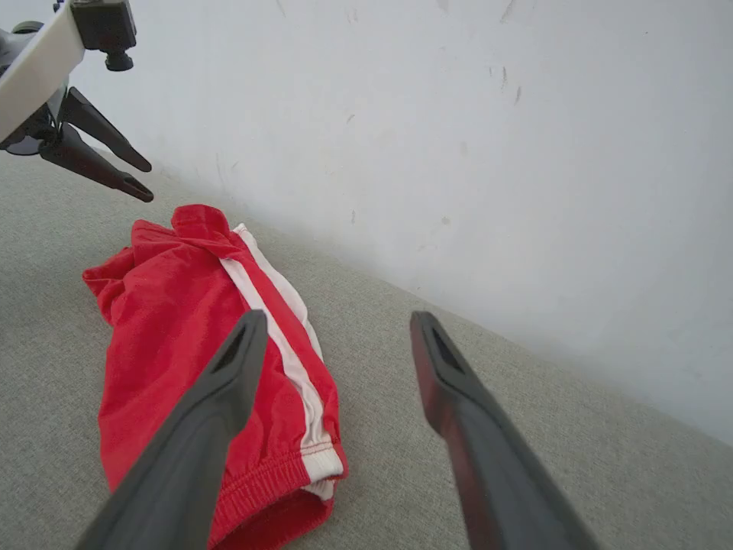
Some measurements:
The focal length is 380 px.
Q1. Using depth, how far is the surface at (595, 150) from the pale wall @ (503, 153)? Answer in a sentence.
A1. The vector from the surface at (595, 150) to the pale wall @ (503, 153) has a length of 7.4 centimeters.

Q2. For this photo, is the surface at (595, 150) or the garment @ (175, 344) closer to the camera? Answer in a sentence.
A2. Weighing the surface at (595, 150) against the garment @ (175, 344) for camera distance, the nearer is the garment @ (175, 344).

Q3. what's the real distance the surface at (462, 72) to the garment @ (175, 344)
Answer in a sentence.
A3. Between the surface at (462, 72) and the garment @ (175, 344), the distance is 32.5 centimeters.

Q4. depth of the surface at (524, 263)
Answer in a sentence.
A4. Seen from the camera, the surface at (524, 263) lies at a depth of 41.1 centimeters.

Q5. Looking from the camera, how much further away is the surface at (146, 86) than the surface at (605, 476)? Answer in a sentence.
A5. The surface at (146, 86) sits deeper in the scene than the surface at (605, 476), by 26.1 centimeters.

